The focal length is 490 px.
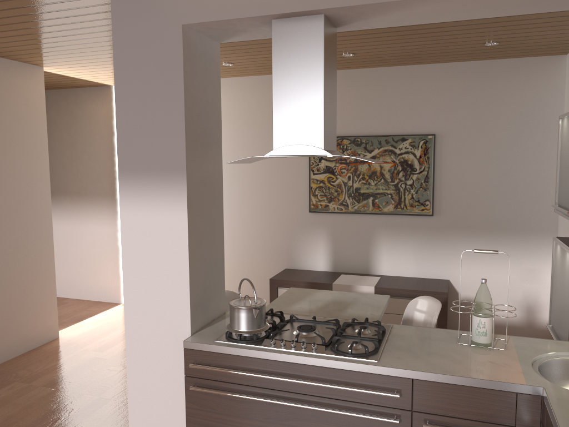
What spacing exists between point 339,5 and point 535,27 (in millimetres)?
2097

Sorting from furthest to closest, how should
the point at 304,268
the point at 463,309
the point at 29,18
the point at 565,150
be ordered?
the point at 304,268 → the point at 463,309 → the point at 29,18 → the point at 565,150

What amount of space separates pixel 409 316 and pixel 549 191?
2.07 m

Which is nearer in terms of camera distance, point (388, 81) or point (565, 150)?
point (565, 150)

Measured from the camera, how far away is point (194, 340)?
2.43m

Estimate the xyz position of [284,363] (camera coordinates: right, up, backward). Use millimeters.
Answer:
(1, -689, -2258)

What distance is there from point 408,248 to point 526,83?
6.17 ft

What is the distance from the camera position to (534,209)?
15.0 ft

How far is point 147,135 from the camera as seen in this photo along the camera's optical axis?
2.46 meters

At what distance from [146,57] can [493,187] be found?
3.53 m

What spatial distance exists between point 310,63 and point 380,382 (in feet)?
4.72

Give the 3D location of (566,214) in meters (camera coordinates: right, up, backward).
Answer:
(1.59, -0.01, -2.77)

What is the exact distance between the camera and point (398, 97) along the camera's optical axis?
488 centimetres

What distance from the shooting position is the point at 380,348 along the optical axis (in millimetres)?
2294

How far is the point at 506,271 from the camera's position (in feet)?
15.5

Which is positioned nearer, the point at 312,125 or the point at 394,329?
the point at 312,125

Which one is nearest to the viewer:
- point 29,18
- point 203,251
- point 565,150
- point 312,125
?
point 312,125

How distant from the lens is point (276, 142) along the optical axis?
7.62 feet

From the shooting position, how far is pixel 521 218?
4626 mm

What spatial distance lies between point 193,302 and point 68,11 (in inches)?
77.3

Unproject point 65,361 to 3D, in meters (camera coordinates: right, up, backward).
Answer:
(-1.97, -1.33, -4.44)

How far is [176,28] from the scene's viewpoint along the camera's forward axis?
2.35m

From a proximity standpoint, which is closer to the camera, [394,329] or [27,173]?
[394,329]
